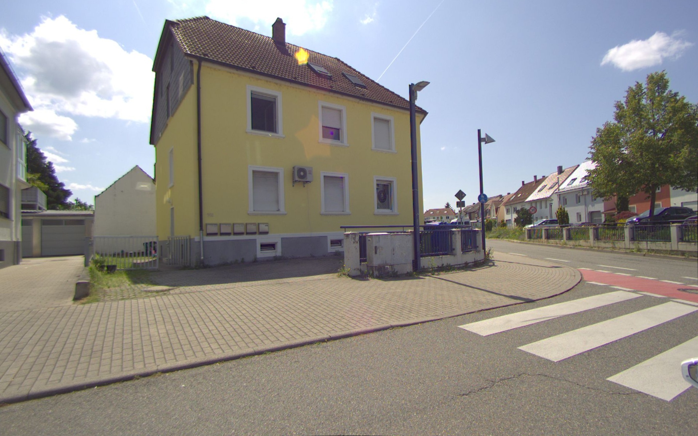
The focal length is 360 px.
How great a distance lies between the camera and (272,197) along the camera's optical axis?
1451cm

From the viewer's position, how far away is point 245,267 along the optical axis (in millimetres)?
11045

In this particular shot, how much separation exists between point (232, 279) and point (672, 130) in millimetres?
22573

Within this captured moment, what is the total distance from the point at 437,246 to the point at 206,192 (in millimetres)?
8328

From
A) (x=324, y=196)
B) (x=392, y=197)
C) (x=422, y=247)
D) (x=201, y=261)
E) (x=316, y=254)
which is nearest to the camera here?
(x=422, y=247)

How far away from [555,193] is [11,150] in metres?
70.0

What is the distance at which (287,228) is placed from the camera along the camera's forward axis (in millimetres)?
14702

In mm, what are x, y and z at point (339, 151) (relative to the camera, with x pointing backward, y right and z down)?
(-16329, -573, -3017)

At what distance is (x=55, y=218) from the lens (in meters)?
28.4

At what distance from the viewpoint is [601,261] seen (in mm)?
13217

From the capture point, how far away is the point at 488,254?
15.6m

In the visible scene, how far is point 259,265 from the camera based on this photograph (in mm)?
11485

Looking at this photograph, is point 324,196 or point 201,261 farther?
point 324,196

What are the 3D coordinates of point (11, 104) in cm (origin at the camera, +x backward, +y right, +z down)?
(-1632, -1550, -509)

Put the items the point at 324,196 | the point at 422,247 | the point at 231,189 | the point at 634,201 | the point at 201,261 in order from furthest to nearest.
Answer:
the point at 634,201 → the point at 324,196 → the point at 231,189 → the point at 201,261 → the point at 422,247

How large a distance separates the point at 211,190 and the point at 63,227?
23.9 metres

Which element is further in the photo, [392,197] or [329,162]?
[392,197]

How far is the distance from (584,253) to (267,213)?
14504 mm

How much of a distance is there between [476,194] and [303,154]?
25.9ft

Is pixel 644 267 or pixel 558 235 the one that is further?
pixel 558 235

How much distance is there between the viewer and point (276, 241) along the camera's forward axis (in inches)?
564

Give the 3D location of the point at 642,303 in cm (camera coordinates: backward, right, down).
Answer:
(-641, 521, 142)

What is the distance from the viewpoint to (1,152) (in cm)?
1509
